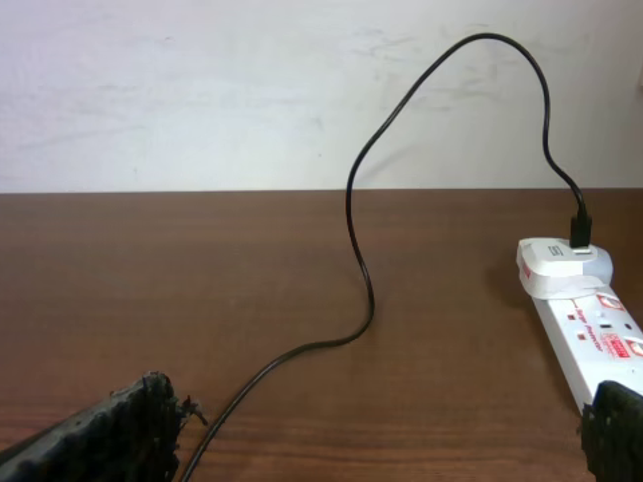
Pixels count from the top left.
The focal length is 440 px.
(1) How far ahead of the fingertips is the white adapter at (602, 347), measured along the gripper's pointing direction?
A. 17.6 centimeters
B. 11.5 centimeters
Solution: A
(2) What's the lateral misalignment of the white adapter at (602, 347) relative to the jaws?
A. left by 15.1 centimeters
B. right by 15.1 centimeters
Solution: B
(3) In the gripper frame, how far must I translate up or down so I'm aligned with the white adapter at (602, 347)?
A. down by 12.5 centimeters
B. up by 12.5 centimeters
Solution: A
